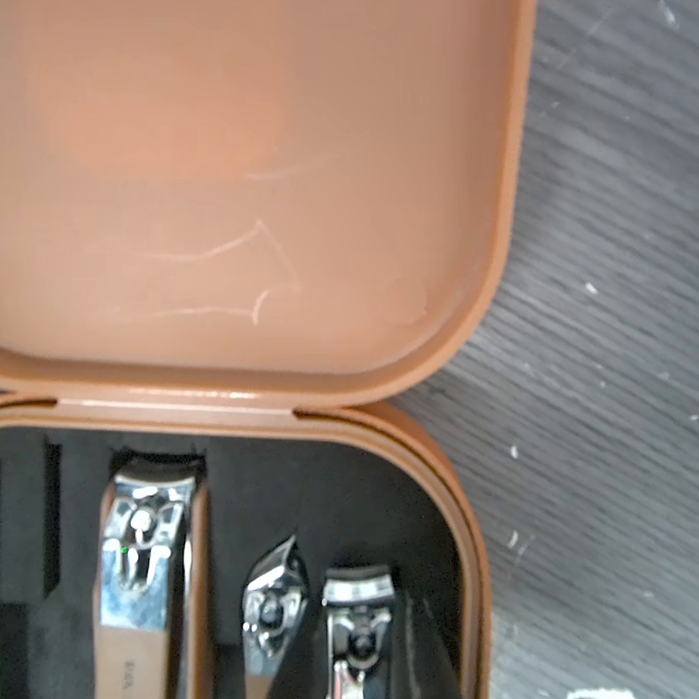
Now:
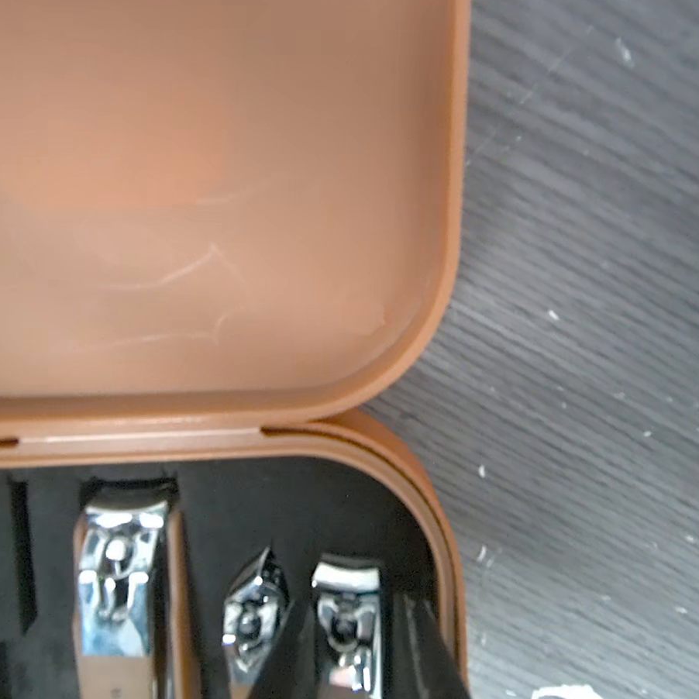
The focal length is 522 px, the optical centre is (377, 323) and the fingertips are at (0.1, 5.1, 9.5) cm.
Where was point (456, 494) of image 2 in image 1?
[486, 474]
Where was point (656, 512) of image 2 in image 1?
out of view
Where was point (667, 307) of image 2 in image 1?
out of view
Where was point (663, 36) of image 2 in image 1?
out of view
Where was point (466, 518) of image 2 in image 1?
[497, 500]
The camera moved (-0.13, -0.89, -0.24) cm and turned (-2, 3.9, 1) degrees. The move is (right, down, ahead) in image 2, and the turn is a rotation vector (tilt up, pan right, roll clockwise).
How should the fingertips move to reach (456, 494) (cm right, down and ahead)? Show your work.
Same point in image 1: (486, 474)
Lens distortion: small
Corrected for the turn = (486, 474) rotated by (2, -3.9, -1) degrees = (451, 451)
Shift in y = 451 - 494 = -43 px
Pixels from centre = 451 - 323 = 128 px
Depth = (focal length × move down - pixels from centre × move ahead) / shift = (522 × (-0.89) - 128 × (-0.24)) / (-43) = (-464.58 - (-30.72)) / (-43) = -433.86 / (-43) = 10.1 cm
Right of the camera ≈ 1.5 cm
Down from the camera ≈ 3.1 cm
From the fingertips = (right, down, depth) - fingertips = (1.5, 3.1, 10.1) - (0.1, 5.1, 9.5) = (1.4, -2.0, 0.6) cm
Is that point where the fingertips would close? maybe
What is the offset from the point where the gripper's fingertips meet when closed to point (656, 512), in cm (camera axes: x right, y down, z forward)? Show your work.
Same point in image 1: out of view, so can't triangulate
Depth by eye ≈ 11.1 cm
Right of the camera ≈ 6.0 cm
Down from the camera ≈ 3.7 cm
From the fingertips = (right, down, depth) - fingertips = (6.0, 3.7, 11.1) - (0.1, 5.1, 9.5) = (5.9, -1.4, 1.6) cm
Is that point where the fingertips would close? no
